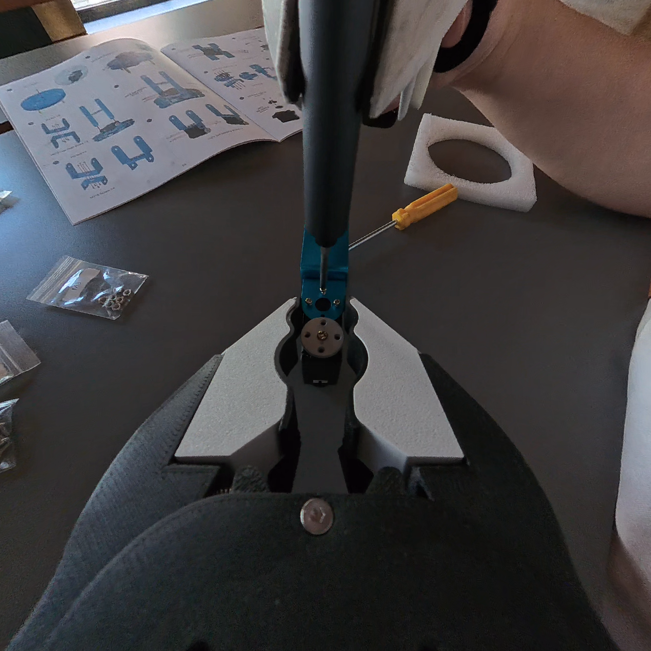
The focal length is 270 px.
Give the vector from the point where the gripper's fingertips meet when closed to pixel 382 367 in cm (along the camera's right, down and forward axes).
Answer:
(1.9, 2.8, -6.4)

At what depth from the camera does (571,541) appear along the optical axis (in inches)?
5.35

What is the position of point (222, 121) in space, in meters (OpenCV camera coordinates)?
(-0.107, -0.213, 0.285)

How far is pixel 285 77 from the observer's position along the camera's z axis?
0.07m

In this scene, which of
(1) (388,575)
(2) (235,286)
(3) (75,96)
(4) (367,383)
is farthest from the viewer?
(3) (75,96)

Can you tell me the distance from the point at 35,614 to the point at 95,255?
0.23 meters

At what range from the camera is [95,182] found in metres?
0.25

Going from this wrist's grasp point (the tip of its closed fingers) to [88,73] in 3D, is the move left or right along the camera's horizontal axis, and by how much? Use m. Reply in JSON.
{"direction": "left", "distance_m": 0.281}

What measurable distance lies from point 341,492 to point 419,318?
0.396 feet

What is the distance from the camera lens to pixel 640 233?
0.807 feet

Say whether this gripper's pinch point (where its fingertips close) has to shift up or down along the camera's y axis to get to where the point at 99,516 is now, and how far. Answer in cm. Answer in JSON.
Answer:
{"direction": "down", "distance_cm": 5.2}

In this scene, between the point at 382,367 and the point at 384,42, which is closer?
the point at 384,42

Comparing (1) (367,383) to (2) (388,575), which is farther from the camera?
(1) (367,383)

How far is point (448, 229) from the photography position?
0.784ft

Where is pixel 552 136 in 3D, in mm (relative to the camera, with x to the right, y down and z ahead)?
(174, -145, 209)

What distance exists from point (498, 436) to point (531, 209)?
0.28m

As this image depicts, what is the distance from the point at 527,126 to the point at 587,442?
0.23m

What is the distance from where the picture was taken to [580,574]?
13.0cm

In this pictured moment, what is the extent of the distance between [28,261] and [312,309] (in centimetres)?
22.7

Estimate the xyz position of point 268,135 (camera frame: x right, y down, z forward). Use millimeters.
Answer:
(-61, -203, 292)

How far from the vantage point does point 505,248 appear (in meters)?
0.23

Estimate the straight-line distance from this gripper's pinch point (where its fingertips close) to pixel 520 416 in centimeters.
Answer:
13.7

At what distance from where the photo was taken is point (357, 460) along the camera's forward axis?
149 mm

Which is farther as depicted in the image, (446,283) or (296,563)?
(446,283)

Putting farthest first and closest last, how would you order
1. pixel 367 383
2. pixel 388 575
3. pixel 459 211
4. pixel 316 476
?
pixel 459 211, pixel 316 476, pixel 367 383, pixel 388 575

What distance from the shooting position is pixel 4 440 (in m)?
0.14

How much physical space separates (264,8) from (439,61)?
0.496 ft
